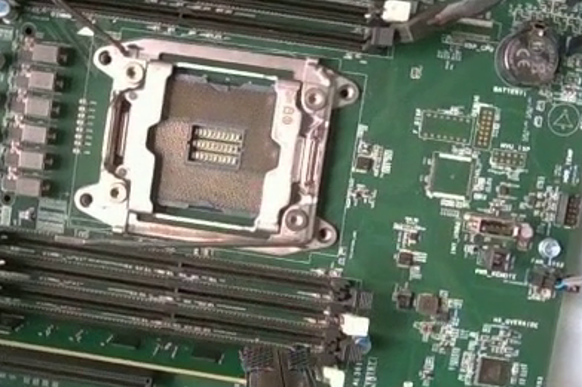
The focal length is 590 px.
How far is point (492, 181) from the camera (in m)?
0.225
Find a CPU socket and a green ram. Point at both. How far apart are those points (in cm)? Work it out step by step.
CPU socket: pixel (214, 150), depth ≈ 22.5 cm
Green ram: pixel (94, 335), depth ≈ 21.8 cm
Offset across the image ≈ 8.3 cm
Depth offset = 22.5 - 21.8 = 0.7 cm
Distance = √(offset across the image² + depth offset²) = √(8.3² + 0.7²) = 8.3 cm
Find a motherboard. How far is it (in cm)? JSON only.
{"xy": [443, 175], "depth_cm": 22.5}
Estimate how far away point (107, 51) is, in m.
0.227
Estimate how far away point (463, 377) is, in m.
0.229
